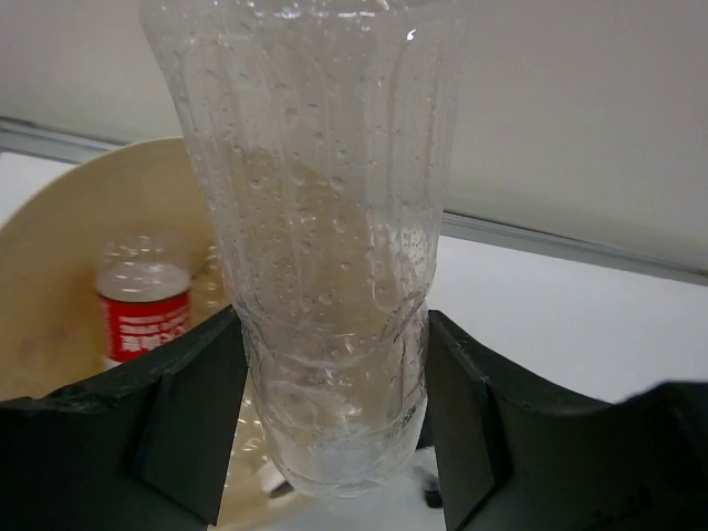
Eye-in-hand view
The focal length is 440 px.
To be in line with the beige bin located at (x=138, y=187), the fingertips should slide 144 millimetres left.
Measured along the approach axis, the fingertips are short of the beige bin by 150 millimetres.
